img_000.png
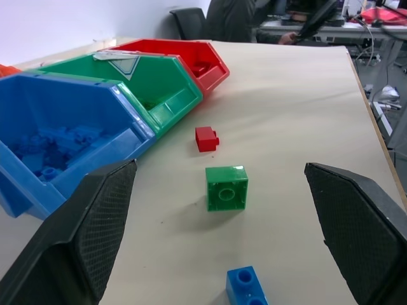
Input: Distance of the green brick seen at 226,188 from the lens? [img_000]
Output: about 0.198 metres
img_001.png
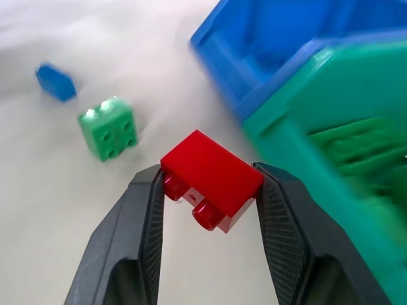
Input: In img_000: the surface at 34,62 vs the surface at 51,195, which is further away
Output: the surface at 34,62
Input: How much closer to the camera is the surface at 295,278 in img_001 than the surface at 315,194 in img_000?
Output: 0.031 metres
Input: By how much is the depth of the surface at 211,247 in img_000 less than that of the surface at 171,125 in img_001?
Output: 0.043 metres
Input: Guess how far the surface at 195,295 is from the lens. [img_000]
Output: about 0.151 metres
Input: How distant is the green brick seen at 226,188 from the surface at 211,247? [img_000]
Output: about 0.046 metres
